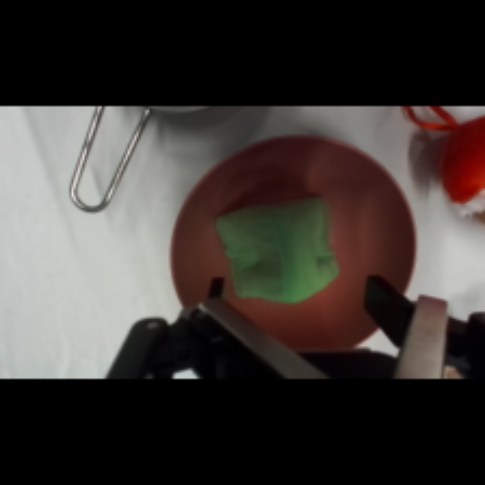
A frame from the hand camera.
In the photo, does the pink bowl at column 373, row 200 lie right or left of the green triangle? Right
Is the green triangle thinner than 60 millimetres in width? (Y/N) N
